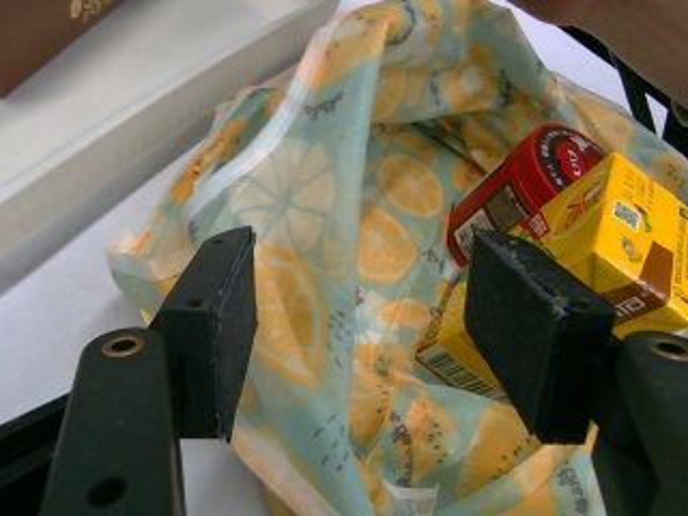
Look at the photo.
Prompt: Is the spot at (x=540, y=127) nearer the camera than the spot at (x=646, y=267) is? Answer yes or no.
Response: no

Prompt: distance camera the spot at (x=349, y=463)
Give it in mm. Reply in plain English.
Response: From the lens, the spot at (x=349, y=463) is about 112 mm away.

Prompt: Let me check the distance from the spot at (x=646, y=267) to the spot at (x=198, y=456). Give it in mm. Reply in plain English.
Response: The spot at (x=646, y=267) and the spot at (x=198, y=456) are 169 mm apart.

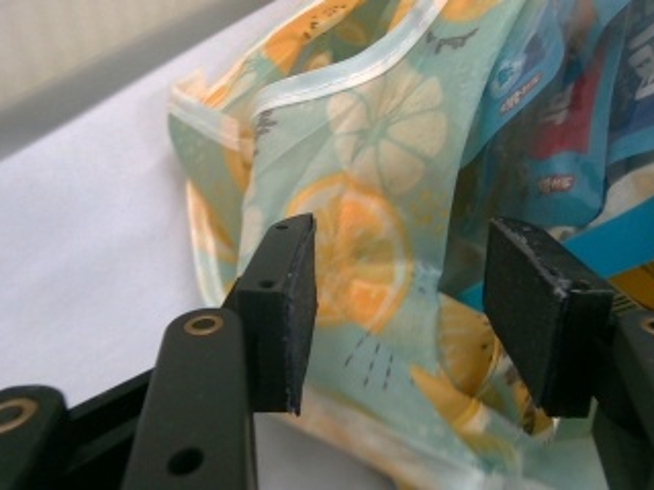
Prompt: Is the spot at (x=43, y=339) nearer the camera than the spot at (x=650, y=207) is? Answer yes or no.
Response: no

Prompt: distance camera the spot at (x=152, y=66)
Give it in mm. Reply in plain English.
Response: From the lens, the spot at (x=152, y=66) is about 156 mm away.

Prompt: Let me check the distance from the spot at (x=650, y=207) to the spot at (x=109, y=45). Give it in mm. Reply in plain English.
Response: The spot at (x=650, y=207) and the spot at (x=109, y=45) are 156 mm apart.

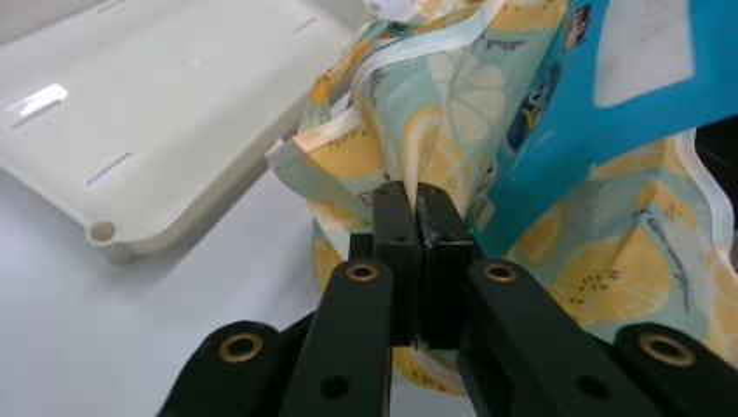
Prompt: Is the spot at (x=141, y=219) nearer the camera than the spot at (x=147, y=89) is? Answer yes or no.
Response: yes

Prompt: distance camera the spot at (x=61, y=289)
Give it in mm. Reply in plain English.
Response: From the lens, the spot at (x=61, y=289) is about 224 mm away.

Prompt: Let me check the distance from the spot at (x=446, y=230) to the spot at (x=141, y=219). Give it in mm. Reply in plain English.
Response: The spot at (x=446, y=230) and the spot at (x=141, y=219) are 240 mm apart.

